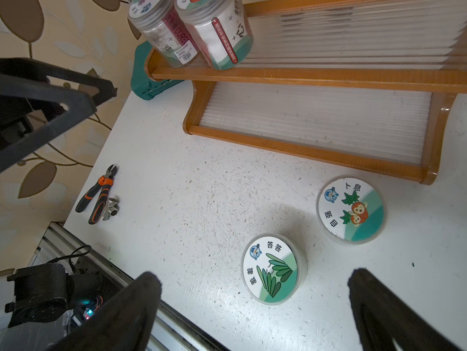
Measured from the fingertips, the leaf-lidded seed container at <273, 261> is 7.1 inches away.
Relative to the gripper, the fruit-lidded seed container at <215, 20> is on the left.
Along the gripper's pointing direction, the fruit-lidded seed container at <215, 20> lies ahead of the fingertips by 9.2 inches.
